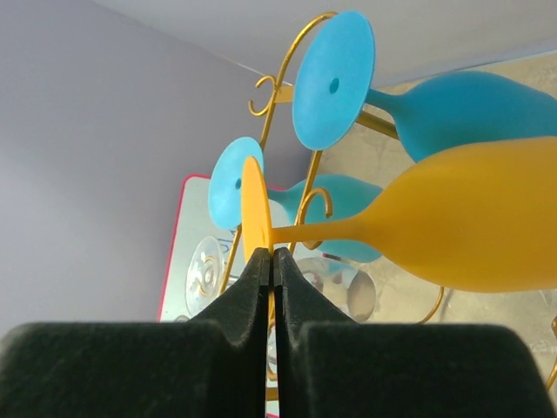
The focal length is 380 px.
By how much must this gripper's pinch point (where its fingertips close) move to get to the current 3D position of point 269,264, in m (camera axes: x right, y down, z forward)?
(0.000, 0.000, -0.027)

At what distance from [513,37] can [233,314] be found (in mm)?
523

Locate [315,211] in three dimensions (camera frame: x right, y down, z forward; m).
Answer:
(0.032, 0.002, 0.329)

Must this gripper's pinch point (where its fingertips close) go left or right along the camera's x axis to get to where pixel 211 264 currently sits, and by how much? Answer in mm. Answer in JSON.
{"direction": "left", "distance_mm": 52}

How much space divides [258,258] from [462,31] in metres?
0.480

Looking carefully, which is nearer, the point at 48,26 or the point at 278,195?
the point at 278,195

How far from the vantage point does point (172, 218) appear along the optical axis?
78.0 centimetres

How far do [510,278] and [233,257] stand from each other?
202mm

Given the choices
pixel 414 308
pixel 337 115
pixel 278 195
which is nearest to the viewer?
pixel 337 115

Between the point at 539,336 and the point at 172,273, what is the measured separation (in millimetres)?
586

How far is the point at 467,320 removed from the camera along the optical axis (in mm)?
466

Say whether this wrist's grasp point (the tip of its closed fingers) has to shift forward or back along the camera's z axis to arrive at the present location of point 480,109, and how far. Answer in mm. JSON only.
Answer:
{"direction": "forward", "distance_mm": 75}

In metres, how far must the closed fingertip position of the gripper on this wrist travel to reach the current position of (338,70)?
0.120

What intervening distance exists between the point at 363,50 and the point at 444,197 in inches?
3.79

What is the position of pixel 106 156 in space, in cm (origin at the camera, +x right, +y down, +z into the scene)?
(-32.4, -9.9, 70.8)

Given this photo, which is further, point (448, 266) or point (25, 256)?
point (25, 256)

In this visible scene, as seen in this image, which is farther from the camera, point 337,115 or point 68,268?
point 68,268

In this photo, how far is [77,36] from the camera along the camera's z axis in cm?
66.1

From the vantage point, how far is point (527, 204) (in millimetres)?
130

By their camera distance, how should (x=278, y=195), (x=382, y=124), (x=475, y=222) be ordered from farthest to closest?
(x=278, y=195), (x=382, y=124), (x=475, y=222)

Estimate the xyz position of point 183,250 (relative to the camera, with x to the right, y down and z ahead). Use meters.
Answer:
(-0.184, 0.080, 0.728)

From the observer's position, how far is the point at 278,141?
868 mm

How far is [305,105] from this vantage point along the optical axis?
238mm

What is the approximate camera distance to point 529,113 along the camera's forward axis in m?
0.229

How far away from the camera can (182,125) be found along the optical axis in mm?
765

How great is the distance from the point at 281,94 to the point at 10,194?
0.596 metres

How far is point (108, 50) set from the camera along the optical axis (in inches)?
27.02
